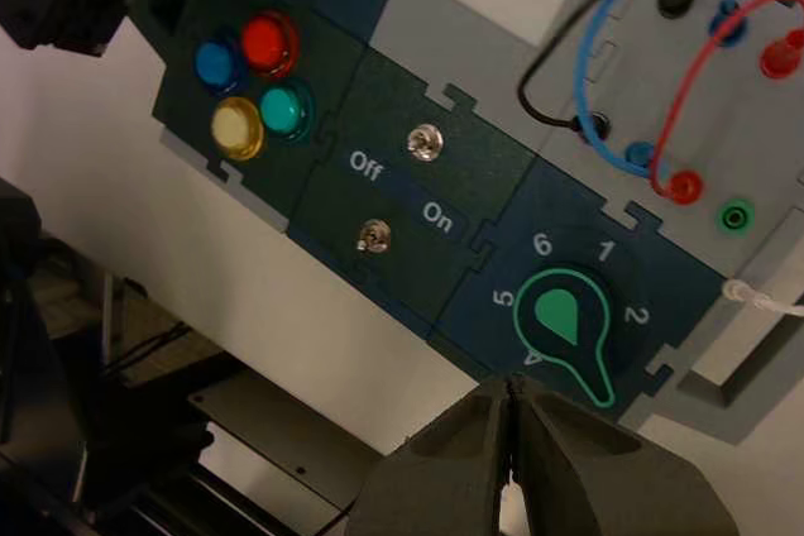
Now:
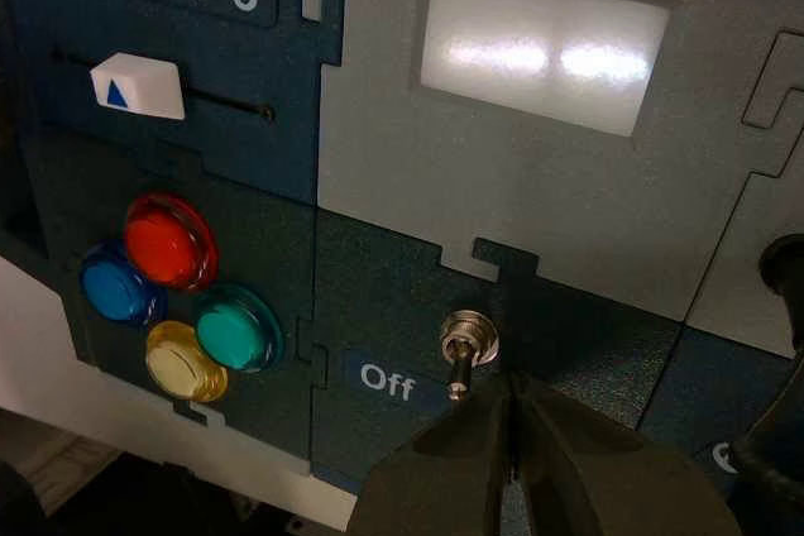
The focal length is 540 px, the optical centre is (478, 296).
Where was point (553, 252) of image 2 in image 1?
[484, 99]
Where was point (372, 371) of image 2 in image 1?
[359, 156]
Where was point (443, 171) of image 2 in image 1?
[443, 42]
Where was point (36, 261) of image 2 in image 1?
[162, 36]
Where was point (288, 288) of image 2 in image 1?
[329, 91]
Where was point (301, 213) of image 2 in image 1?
[357, 46]
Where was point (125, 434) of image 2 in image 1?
[101, 243]
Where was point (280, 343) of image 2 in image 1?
[309, 124]
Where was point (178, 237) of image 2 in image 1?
[280, 39]
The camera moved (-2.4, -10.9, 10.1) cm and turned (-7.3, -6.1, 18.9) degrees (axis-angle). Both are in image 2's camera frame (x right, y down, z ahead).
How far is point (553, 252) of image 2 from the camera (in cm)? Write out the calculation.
Same point in image 1: (484, 99)
Lens distortion: small
Without the rotation = (484, 99) rotated by (7.3, 6.1, -18.9) degrees = (463, 18)
Shift in y = 18 − 252 = -234 px
Pixels from centre = 18 − 296 = -278 px
Depth = (focal length × move down − pixels from centre × move ahead) / shift = (540 × (-10.9) − (-278) × 10.1) / (-234) = (-5886 − (-2807.8)) / (-234) = -3078.2 / (-234) = 13.2 cm
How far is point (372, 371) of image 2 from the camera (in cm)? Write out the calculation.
Same point in image 1: (359, 156)
Lens distortion: small
Without the rotation = (359, 156) rotated by (7.3, 6.1, -18.9) degrees = (363, 123)
Shift in y = 123 − 371 = -248 px
Pixels from centre = 123 − 296 = -173 px
Depth = (focal length × move down − pixels from centre × move ahead) / shift = (540 × (-10.9) − (-173) × 10.1) / (-248) = (-5886 − (-1747.3)) / (-248) = -4138.7 / (-248) = 16.7 cm
